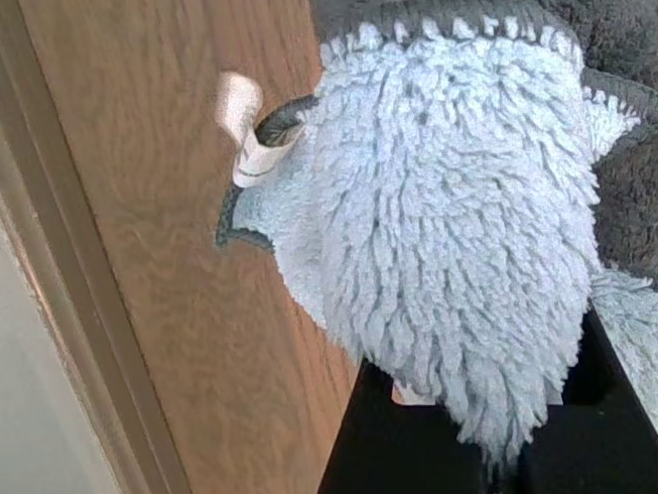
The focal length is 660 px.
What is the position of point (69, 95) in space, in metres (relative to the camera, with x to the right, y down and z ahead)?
(-0.173, -0.102, 0.468)

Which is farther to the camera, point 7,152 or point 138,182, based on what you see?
point 138,182

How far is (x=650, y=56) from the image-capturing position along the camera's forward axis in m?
0.131

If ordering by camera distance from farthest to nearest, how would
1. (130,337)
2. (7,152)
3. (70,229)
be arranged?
(130,337)
(70,229)
(7,152)

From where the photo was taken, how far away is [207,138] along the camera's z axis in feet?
1.558

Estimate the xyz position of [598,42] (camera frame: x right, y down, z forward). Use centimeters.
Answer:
(5.1, -3.9, 12.0)

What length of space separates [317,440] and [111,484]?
0.177m

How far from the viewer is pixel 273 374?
0.588m

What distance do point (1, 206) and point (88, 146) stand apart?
7.6cm

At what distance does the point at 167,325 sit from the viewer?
56.8cm

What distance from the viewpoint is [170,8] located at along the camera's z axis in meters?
0.429

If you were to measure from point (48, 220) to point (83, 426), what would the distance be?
16.8 centimetres

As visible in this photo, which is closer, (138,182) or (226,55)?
(226,55)

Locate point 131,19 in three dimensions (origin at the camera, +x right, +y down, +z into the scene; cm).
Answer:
(-12.4, -14.4, 43.5)

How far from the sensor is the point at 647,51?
0.129 m

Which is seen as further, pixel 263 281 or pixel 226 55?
pixel 263 281

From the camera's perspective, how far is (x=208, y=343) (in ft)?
1.887

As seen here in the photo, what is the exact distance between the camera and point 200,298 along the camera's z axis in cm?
55.1

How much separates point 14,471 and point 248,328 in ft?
0.619

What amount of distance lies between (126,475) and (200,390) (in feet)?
0.289

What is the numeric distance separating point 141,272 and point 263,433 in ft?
0.639

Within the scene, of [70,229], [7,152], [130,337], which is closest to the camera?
[7,152]

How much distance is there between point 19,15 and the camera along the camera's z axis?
437mm
